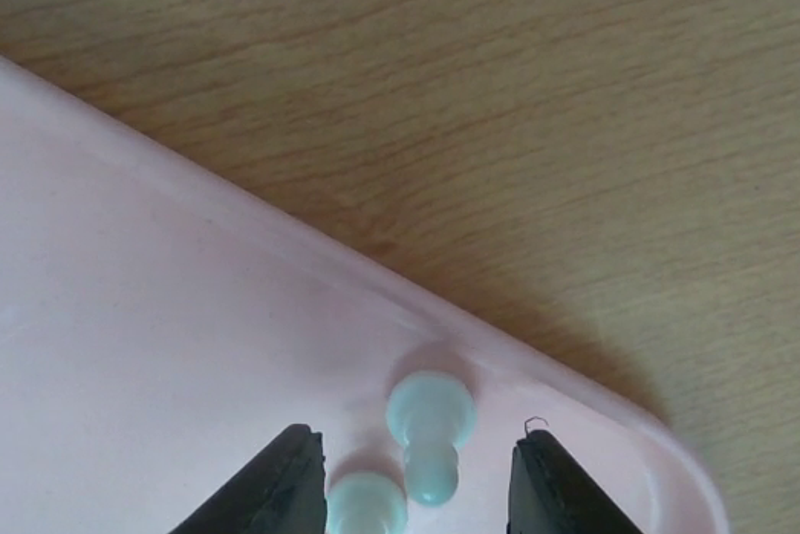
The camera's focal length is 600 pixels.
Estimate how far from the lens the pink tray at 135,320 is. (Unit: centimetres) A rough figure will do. About 11 cm.
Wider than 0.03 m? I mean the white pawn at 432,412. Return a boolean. False
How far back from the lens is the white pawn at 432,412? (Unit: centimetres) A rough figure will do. About 11 cm.
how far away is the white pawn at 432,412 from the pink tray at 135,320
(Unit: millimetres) About 55 mm.
